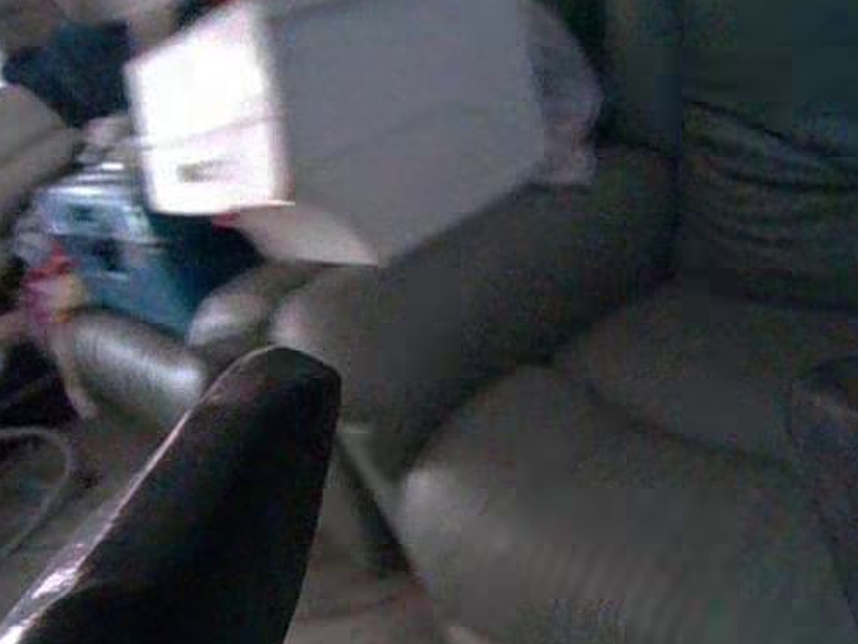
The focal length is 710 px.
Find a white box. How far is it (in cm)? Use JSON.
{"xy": [349, 109], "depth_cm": 71.1}
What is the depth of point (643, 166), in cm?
93.3
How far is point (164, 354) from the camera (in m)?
1.17
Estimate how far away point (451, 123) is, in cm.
80.5
